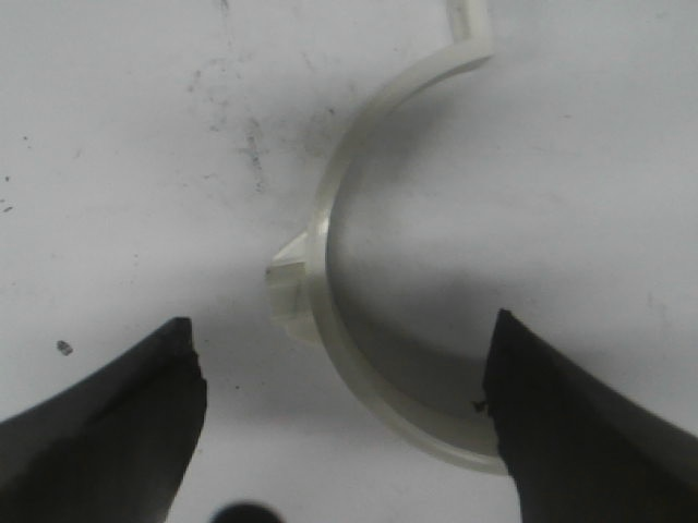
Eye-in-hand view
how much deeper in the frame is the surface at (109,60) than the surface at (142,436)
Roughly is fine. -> ~7 cm
